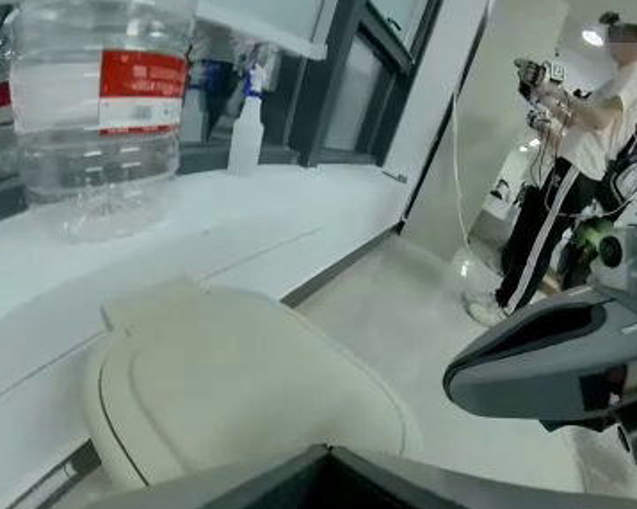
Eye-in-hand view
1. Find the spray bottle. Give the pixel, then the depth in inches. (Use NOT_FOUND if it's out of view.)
(241, 134), 27.8 inches
